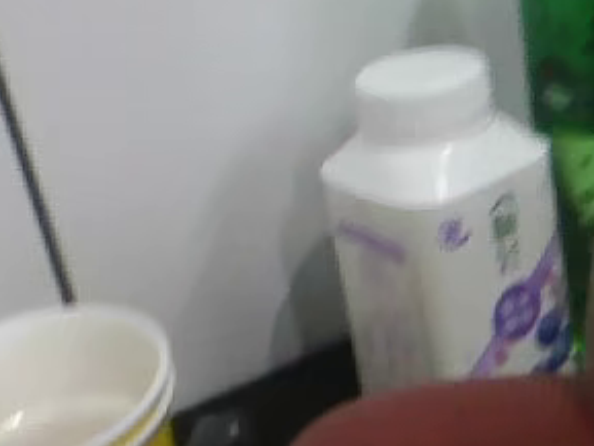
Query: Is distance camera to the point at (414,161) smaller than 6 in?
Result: Nope.
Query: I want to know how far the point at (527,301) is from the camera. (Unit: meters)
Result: 0.30
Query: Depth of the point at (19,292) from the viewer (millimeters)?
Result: 310
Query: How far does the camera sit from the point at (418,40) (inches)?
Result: 14
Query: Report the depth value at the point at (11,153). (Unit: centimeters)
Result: 30
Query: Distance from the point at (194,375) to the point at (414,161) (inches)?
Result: 5
